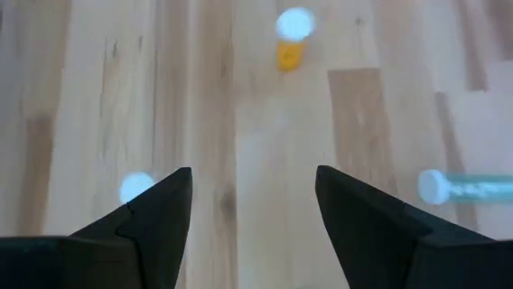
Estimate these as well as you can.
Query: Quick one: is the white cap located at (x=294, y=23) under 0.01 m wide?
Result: No
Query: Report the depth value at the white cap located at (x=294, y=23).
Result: 216 mm
